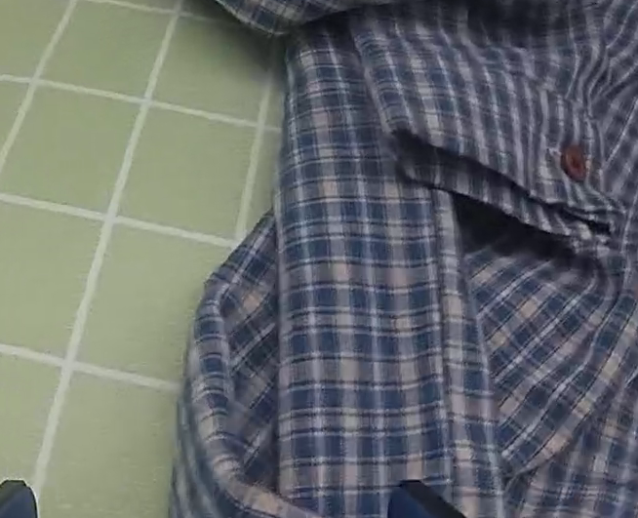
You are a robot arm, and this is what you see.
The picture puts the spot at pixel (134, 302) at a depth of 7.0 inches.
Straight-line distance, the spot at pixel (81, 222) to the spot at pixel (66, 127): 1.3 inches.
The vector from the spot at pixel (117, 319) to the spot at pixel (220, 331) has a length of 1.0 inches.
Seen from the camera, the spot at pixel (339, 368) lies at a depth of 6.9 inches.
